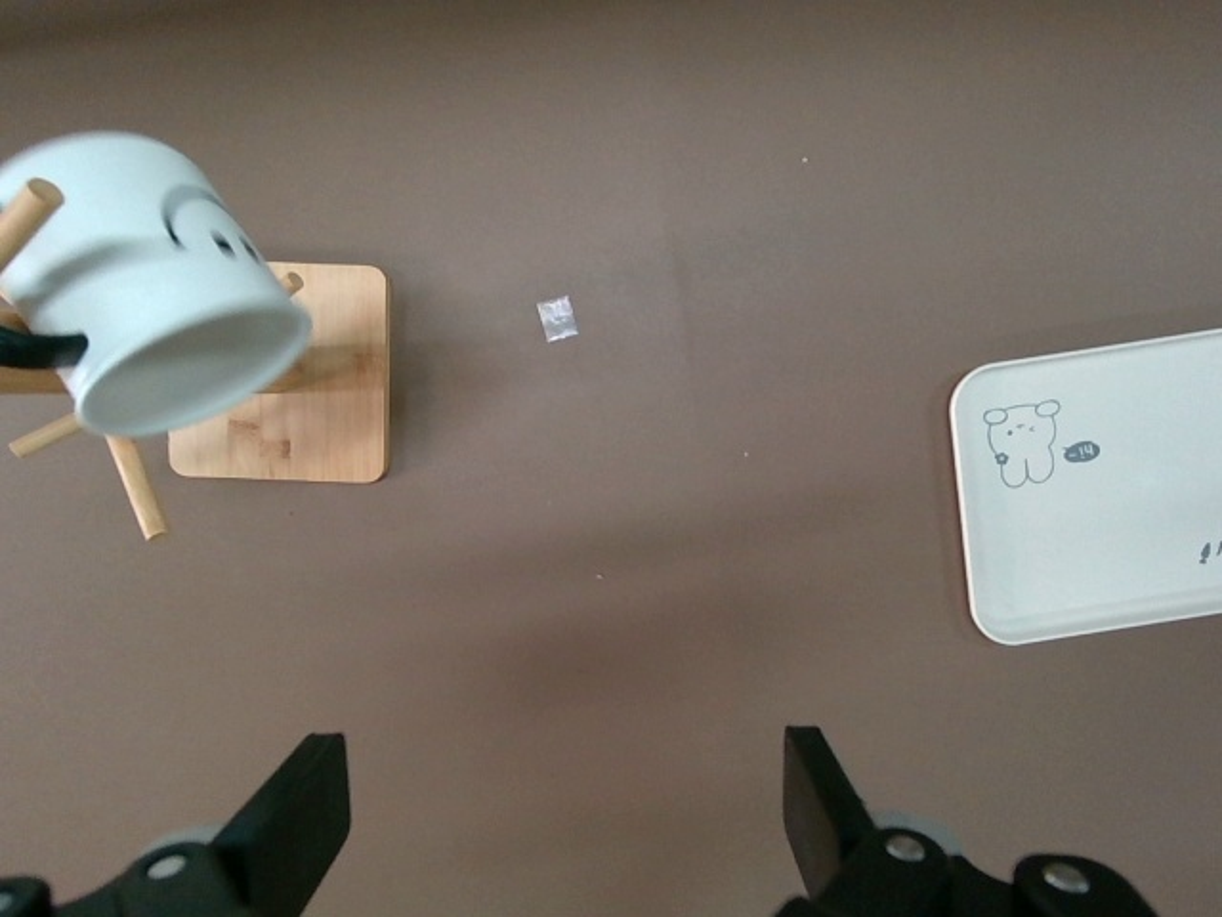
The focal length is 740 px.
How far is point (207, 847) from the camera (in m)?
0.11
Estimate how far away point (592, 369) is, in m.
0.56
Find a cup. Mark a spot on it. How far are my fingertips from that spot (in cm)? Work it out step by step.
Where the fingertips would meet: pixel (570, 746), depth ~ 16.4 cm
Cup: pixel (146, 268), depth ~ 26.5 cm
Ahead = object depth - fingertip depth = 26.5 - 16.4 = 10.1 cm
Right of the fingertips ~ -16.0 cm
Down from the fingertips ~ -13.4 cm
Total distance = sqrt(ahead**2 + right**2 + down**2) = sqrt(10.1**2 + (-16.0)**2 + (-13.4)**2) = 23.2 cm
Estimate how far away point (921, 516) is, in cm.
56.9
